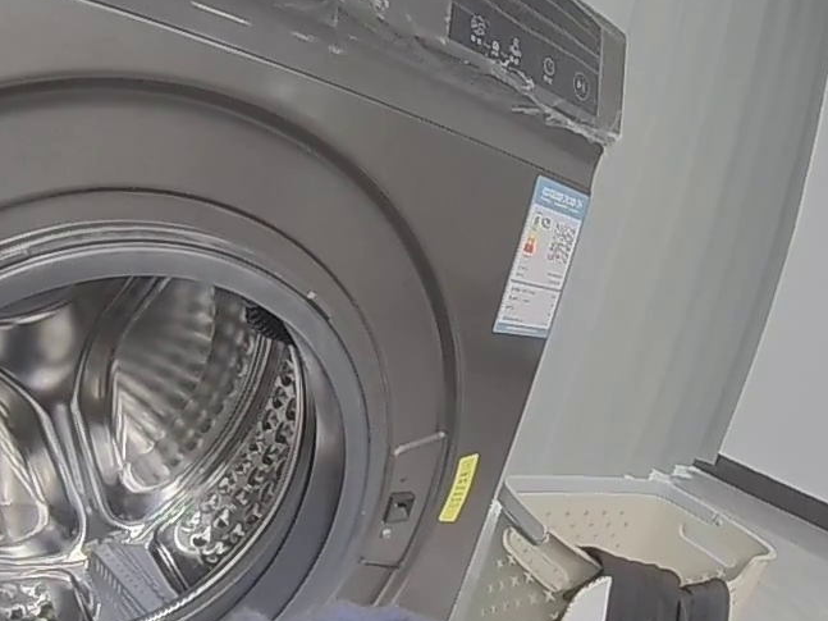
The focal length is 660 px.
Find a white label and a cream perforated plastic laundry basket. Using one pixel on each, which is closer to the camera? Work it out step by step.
White label: at (550, 228), depth ≈ 46.4 cm
Cream perforated plastic laundry basket: at (653, 521), depth ≈ 101.5 cm
Compare the depths: 46.4 < 101.5
Closer to the camera: white label
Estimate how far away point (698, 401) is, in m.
2.041
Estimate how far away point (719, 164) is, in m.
1.720
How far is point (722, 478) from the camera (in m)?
2.246
